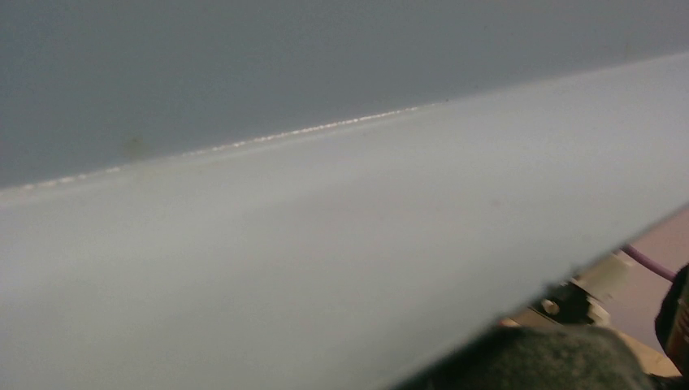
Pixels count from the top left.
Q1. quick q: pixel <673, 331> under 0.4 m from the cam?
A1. yes

